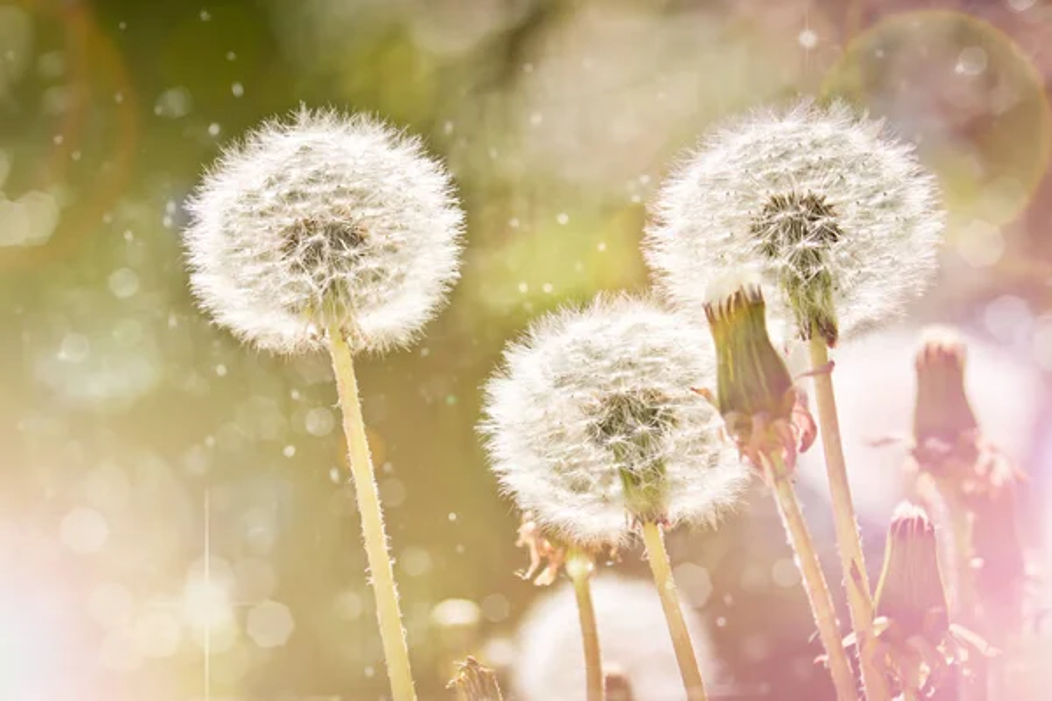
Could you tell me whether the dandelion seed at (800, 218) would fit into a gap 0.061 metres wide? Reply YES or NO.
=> YES.
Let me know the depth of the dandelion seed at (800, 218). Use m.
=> About 0.236 metres.
